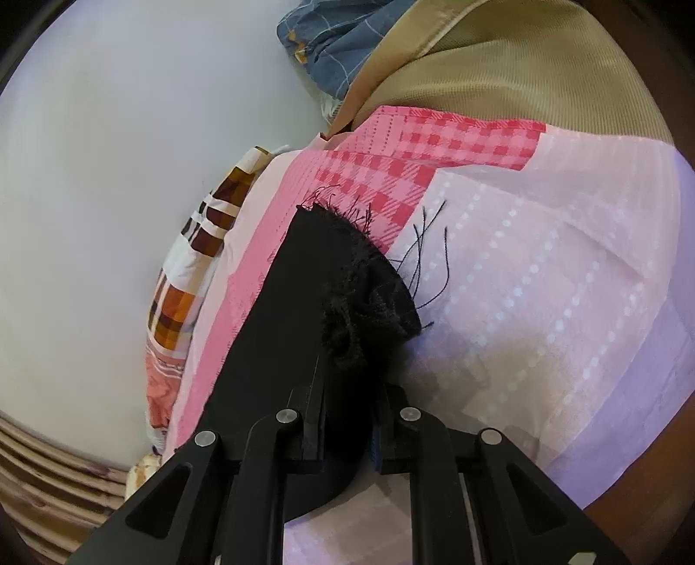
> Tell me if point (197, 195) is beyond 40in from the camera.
Nope.
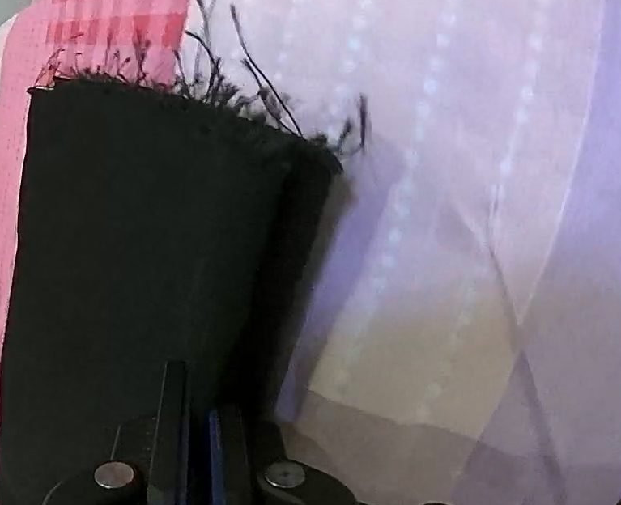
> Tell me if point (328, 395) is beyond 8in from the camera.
Nope.
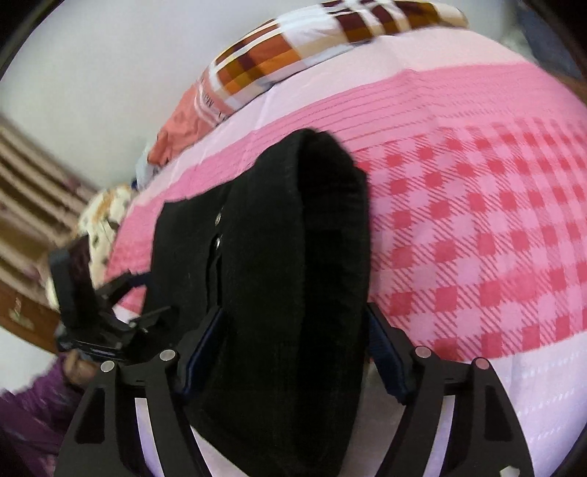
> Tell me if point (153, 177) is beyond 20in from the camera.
Yep.
